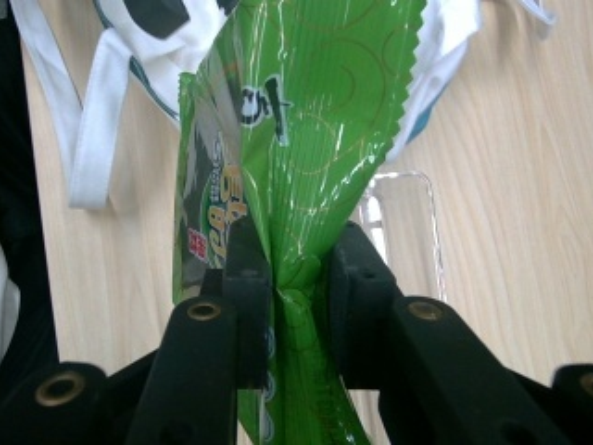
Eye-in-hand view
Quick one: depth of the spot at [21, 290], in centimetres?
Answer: 33.0 centimetres.
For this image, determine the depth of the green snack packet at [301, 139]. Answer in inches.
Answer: 3.2 inches.
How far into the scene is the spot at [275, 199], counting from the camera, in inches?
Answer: 3.3 inches.
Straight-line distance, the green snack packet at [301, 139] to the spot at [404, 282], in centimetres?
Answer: 28.1 centimetres.
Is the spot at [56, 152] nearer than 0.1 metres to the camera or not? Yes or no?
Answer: No.
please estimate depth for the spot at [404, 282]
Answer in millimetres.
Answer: 341 millimetres.
